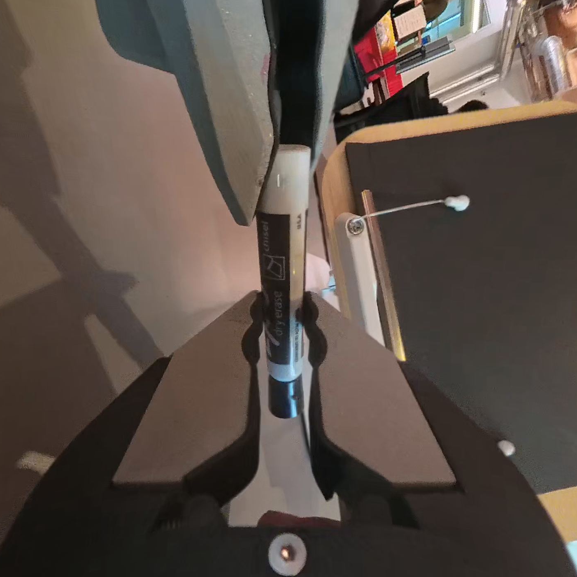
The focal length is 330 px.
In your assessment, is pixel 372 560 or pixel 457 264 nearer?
pixel 372 560

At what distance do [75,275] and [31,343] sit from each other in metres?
0.034

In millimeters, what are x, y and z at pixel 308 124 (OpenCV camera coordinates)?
(6, -50, 112)

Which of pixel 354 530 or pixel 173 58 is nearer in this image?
pixel 354 530

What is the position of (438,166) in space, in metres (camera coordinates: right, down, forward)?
(0.112, -0.088, 0.262)

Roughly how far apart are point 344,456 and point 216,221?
0.213 m

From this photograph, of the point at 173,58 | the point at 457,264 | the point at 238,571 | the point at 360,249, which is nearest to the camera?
the point at 238,571

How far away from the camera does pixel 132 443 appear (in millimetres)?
67

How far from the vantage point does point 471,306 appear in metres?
0.251

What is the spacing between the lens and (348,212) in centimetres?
25.0

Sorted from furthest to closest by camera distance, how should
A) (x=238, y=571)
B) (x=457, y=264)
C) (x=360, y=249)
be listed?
(x=457, y=264)
(x=360, y=249)
(x=238, y=571)

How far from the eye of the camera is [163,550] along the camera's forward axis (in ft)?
0.148

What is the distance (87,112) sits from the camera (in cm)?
17.3

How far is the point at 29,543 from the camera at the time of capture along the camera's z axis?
0.049m

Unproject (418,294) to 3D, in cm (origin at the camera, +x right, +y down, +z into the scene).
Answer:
(9.6, 0.7, 24.7)

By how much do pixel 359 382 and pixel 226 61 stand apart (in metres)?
0.083

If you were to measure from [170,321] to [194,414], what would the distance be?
12.0 centimetres

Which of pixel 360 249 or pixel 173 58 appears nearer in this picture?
pixel 173 58

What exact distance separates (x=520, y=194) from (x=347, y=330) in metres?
0.240

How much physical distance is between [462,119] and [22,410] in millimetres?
323

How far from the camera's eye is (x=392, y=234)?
25.1cm

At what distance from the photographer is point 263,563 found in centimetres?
4.4

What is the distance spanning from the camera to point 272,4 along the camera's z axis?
0.109m
